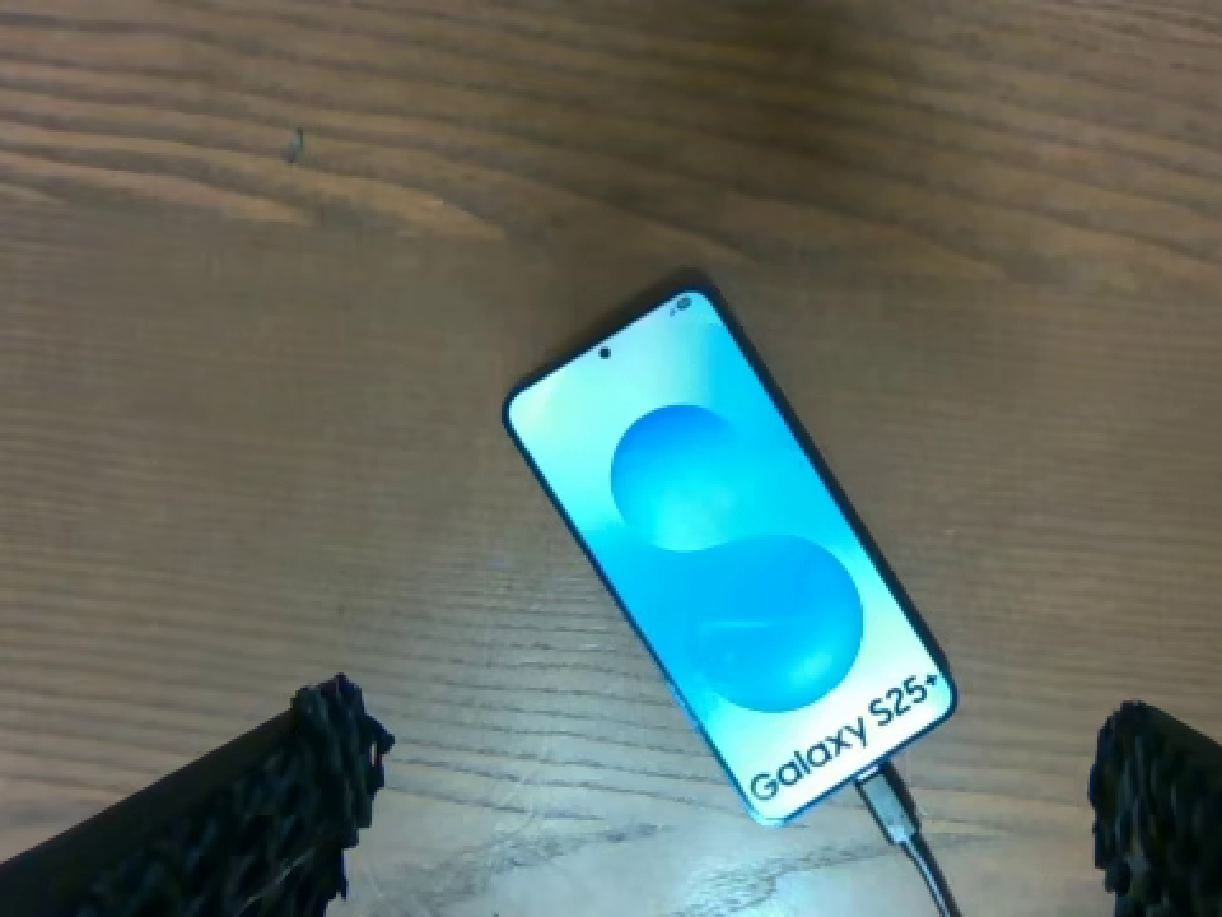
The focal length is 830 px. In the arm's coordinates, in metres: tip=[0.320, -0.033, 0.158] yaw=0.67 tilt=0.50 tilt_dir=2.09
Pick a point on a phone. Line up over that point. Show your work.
Phone: at (729, 584)
Where the gripper would land: (689, 591)
Gap right in the image: about 0.012 m
Gap up in the image: about 0.003 m
Image right, in the arm's axes = (cos(yaw), sin(yaw)) = (cos(0.67), sin(0.67)) = (0.784, 0.621)
Image up, in the arm's axes = (-sin(yaw), cos(yaw)) = (-0.621, 0.784)
Move = gap right * image right + gap up * image up = 0.012 * (0.784, 0.621) + 0.003 * (-0.621, 0.784) = (0.008, 0.010) m
New position = tip + move = (0.320, -0.033) + (0.008, 0.010) = (0.328, -0.023) m
Distance to move = sqrt(0.008^2 + 0.010^2) = 0.013 m
Already lined up (within 0.02 m)? 0.013 < 0.02, so yes
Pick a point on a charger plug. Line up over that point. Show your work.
Charger plug: at (889, 813)
Where the gripper would land: (689, 591)
Gap right in the image: about 0.064 m
Gap up in the image: about -0.071 m
Image right, in the arm's axes = (cos(yaw), sin(yaw)) = (cos(0.67), sin(0.67)) = (0.784, 0.621)
Image up, in the arm's axes = (-sin(yaw), cos(yaw)) = (-0.621, 0.784)
Move = gap right * image right + gap up * image up = 0.064 * (0.784, 0.621) + (-0.071) * (-0.621, 0.784) = (0.094, -0.016) m
New position = tip + move = (0.320, -0.033) + (0.094, -0.016) = (0.414, -0.049) m
Distance to move = sqrt(0.094^2 + (-0.016)^2) = 0.095 m
Already lined up (within 0.02 m)? 0.095 >= 0.02, so no
